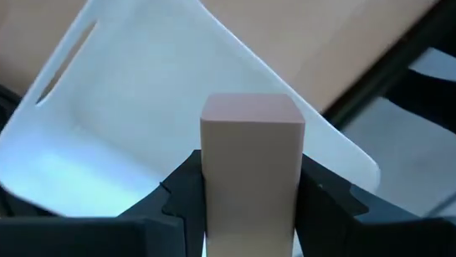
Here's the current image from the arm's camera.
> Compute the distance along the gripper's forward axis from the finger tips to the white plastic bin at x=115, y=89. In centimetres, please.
10.4 centimetres
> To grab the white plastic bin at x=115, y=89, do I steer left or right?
Left
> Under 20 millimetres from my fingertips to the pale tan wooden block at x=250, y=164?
No
